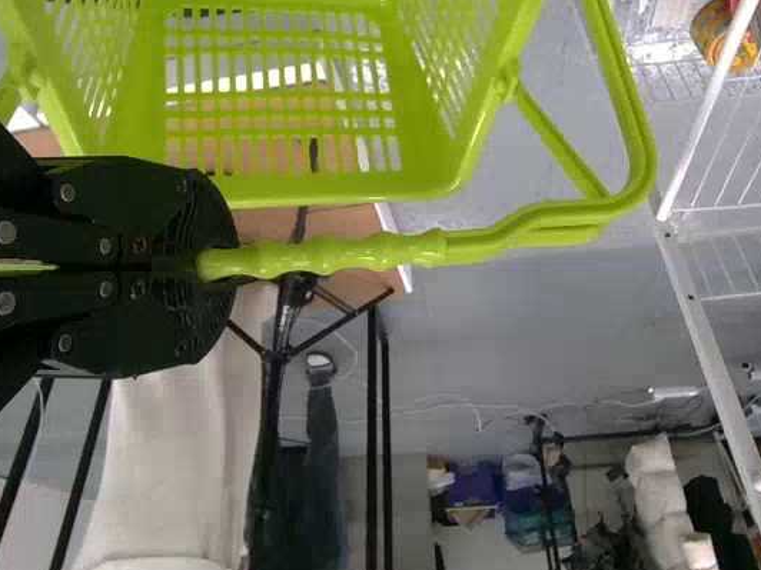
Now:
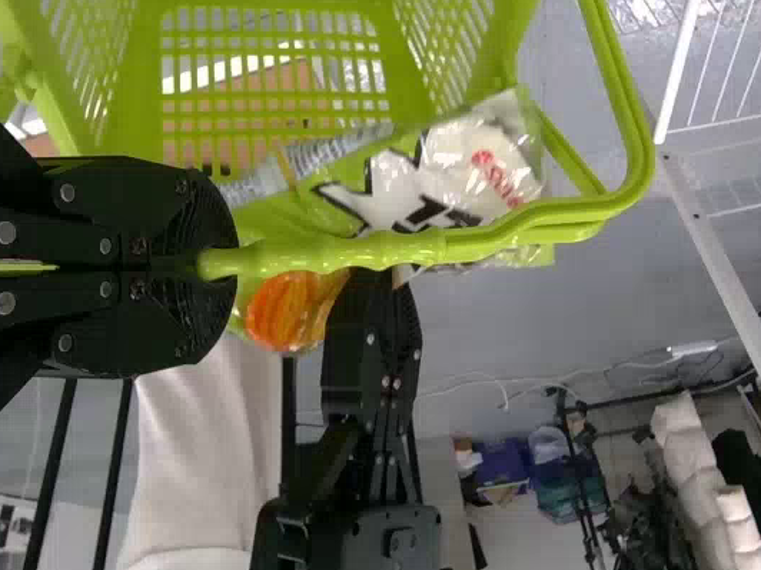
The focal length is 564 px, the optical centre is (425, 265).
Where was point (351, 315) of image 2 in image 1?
moved
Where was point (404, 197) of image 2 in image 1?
moved
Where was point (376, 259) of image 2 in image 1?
moved
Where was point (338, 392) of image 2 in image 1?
moved
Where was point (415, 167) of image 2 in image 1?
moved
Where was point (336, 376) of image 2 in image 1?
moved
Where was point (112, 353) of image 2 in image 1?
on the gripper
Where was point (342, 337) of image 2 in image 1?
moved
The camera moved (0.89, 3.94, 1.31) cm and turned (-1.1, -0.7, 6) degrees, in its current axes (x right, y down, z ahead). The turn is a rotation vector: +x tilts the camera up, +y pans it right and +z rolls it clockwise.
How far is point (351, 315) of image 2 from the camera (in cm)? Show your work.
Same point in image 1: it moved, so can't triangulate
Depth by eye ≈ 25.8 cm
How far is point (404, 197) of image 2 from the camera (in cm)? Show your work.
Same point in image 1: it moved, so can't triangulate
Depth by eye ≈ 22.6 cm
